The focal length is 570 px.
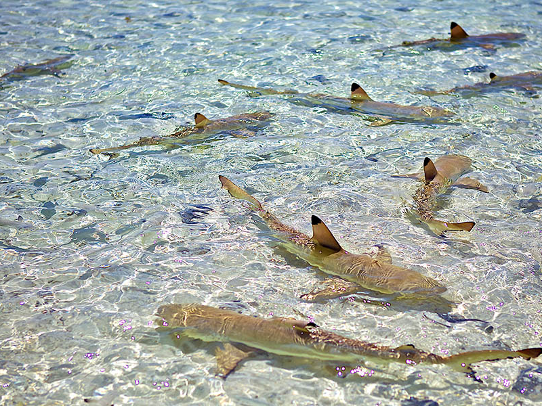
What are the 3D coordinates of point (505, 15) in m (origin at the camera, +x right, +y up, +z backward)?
(4.71, 3.77, -11.34)

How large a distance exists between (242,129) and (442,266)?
10.7ft

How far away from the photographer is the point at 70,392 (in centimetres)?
341

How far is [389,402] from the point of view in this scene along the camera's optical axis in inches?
131

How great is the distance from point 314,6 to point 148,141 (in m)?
6.76

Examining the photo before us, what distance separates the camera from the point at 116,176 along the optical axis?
6010 mm

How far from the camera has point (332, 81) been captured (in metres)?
8.38

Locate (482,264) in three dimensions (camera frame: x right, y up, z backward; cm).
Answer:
(170, -49, -456)

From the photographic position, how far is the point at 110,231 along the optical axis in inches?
199

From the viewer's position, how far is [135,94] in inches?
318

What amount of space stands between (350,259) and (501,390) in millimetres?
1337

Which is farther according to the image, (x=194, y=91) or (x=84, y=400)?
(x=194, y=91)

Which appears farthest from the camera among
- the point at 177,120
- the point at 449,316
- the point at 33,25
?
the point at 33,25

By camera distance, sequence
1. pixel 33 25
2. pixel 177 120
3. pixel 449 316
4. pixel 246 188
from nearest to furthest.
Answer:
pixel 449 316 < pixel 246 188 < pixel 177 120 < pixel 33 25

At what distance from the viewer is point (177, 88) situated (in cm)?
821

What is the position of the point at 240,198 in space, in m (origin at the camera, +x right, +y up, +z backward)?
(-0.29, 0.04, -5.42)

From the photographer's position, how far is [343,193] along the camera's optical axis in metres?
5.67

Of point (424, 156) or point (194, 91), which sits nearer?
point (424, 156)

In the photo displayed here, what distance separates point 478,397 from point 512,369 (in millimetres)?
357

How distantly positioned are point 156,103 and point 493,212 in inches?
184

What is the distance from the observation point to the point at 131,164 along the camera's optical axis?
6294mm

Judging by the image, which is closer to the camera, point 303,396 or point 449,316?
point 303,396

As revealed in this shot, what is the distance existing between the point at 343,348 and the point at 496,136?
448cm
